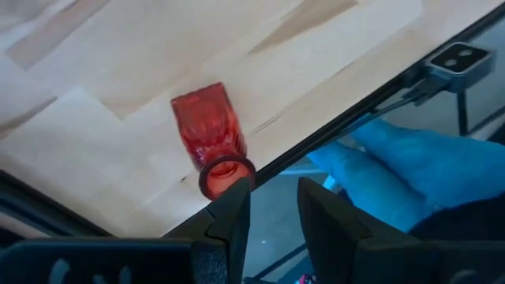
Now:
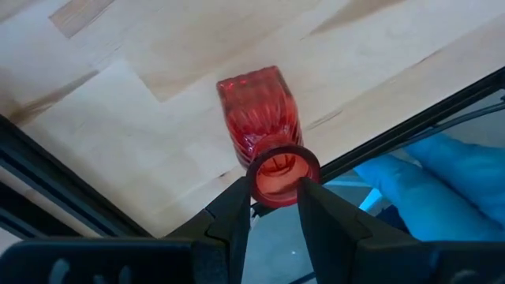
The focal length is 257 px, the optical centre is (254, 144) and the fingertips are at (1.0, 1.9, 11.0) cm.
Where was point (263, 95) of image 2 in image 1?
[209, 111]
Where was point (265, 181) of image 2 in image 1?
[216, 182]
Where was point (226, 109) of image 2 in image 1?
[180, 124]
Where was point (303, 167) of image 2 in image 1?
[243, 170]
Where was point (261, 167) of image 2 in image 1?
[210, 173]
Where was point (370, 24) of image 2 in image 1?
[295, 43]
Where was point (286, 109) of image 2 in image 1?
[229, 122]
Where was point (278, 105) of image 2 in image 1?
[223, 119]
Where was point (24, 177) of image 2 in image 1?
out of view
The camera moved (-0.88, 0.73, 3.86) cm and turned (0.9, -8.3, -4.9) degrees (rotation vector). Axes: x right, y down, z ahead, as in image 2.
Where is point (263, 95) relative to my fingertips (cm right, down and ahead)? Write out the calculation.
Match in image 1: (209, 111)
Lens distortion: small
Corrected for the turn = (209, 111) rotated by (-0.9, 8.3, 4.9) degrees = (249, 113)
Parallax in y = 113 - 95 = 18 px
Pixels from centre = 113 - 144 = -31 px
Depth = (focal length * move down - pixels from centre * move ahead) / parallax = (257 * 0.73 - (-31) * 3.86) / 18 = (187.61 - (-119.66)) / 18 = 307.27 / 18 = 17.1 cm
Right of the camera = (x - centre x) * depth / focal length = (263 - 254) * 17.1 / 257 = 0.6 cm
Down from the camera = (y - centre y) * depth / focal length = (95 - 144) * 17.1 / 257 = -3.3 cm
Offset = (right, down, depth) - fingertips = (0.6, -3.3, 17.1) - (1.0, 1.9, 11.0) = (-0.4, -5.2, 6.1) cm
Between the fingers? no
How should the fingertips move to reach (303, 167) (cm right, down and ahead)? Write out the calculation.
Match in image 1: (243, 170)
Lens distortion: small
Corrected for the turn = (243, 170) rotated by (-0.9, 8.3, 4.9) degrees = (278, 175)
Parallax in x = 278 - 303 = -25 px
Pixels from centre = 278 - 254 = 24 px
Depth = (focal length * move right - pixels from centre * move ahead) / parallax = (257 * (-0.88) - 24 * 3.86) / (-25) = (-226.16 - 92.64) / (-25) = -318.8 / (-25) = 12.8 cm
Right of the camera = (x - centre x) * depth / focal length = (303 - 254) * 12.8 / 257 = 2.4 cm
Down from the camera = (y - centre y) * depth / focal length = (167 - 144) * 12.8 / 257 = 1.1 cm
Offset = (right, down, depth) - fingertips = (2.4, 1.1, 12.8) - (1.0, 1.9, 11.0) = (1.4, -0.8, 1.8) cm
Between the fingers? no
